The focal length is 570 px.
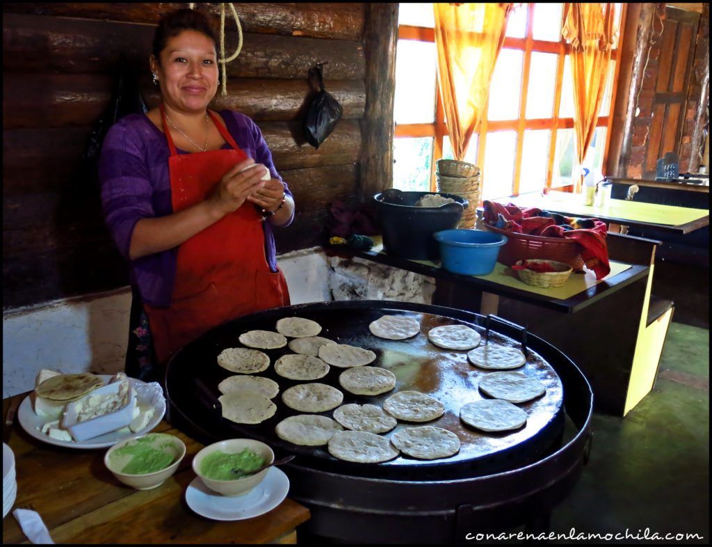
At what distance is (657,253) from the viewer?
622 cm

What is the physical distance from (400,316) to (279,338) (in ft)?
1.78

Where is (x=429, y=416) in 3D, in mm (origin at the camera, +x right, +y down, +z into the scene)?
(227, 442, 1764)

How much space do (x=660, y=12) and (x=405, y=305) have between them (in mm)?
7207

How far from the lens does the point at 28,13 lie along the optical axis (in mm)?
2355

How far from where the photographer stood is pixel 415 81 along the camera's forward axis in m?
5.07

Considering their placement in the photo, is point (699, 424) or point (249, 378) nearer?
point (249, 378)

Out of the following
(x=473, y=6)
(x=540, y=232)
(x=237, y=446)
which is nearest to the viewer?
(x=237, y=446)

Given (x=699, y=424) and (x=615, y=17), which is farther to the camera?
(x=615, y=17)

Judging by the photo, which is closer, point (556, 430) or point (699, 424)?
point (556, 430)

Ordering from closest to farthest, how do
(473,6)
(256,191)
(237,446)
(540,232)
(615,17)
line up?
(237,446) < (256,191) < (540,232) < (473,6) < (615,17)

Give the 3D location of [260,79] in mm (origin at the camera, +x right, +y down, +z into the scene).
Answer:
(-540, -1094, 3219)

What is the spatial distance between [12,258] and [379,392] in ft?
5.88

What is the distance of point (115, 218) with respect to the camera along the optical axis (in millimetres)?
2016

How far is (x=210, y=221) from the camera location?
2.06 meters

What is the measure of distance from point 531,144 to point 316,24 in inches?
158

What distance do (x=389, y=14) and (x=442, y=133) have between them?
6.17 ft

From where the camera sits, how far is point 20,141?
245cm

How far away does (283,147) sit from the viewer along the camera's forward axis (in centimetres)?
341

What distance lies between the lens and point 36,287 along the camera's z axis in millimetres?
2645

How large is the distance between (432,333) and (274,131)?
1.69 metres

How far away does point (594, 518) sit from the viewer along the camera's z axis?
2783mm

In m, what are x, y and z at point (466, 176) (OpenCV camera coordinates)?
(0.74, -0.65, 3.80)
